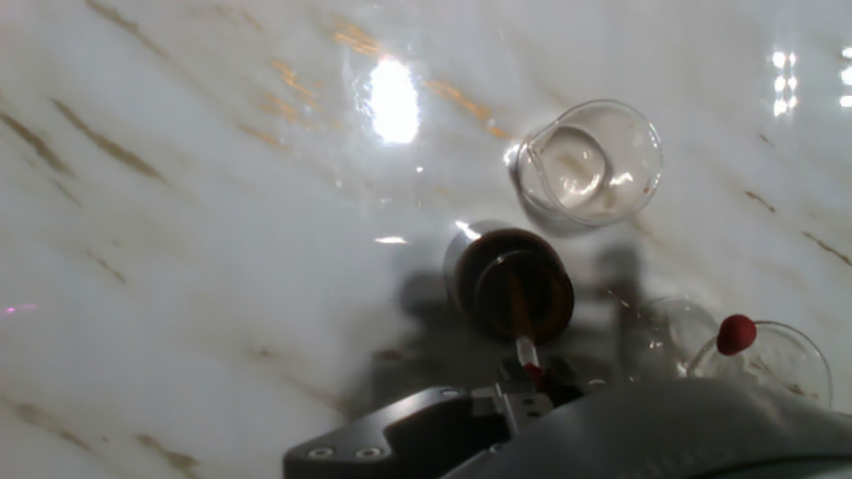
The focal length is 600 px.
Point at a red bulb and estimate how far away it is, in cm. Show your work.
Location: (738, 330)
Edge pixels: (717, 342), (753, 324)
Apparent size = √((753 - 717)² + (342 - 324)²) = 40 px
Actual size ≈ 1.7 cm
Depth = focal length × actual size / apparent size = 600 × 1.7 / 40 = 25.5 cm
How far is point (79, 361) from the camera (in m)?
0.35
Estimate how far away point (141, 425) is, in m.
0.35
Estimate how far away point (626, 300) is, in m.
0.36
